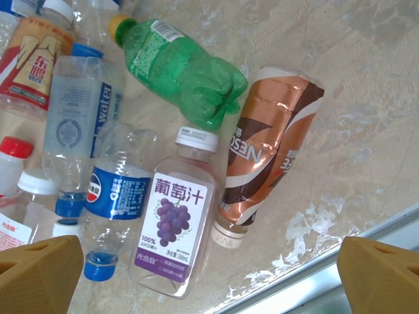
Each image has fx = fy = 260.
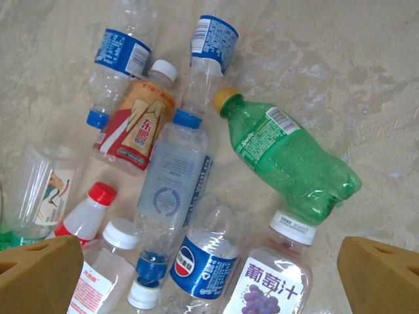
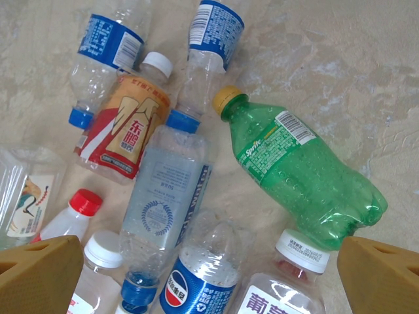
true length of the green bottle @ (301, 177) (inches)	6.0
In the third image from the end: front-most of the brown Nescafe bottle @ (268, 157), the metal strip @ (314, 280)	brown Nescafe bottle
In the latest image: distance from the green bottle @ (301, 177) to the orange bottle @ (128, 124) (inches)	6.0
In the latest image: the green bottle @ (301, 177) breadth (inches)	2.3
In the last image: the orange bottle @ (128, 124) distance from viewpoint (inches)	9.1
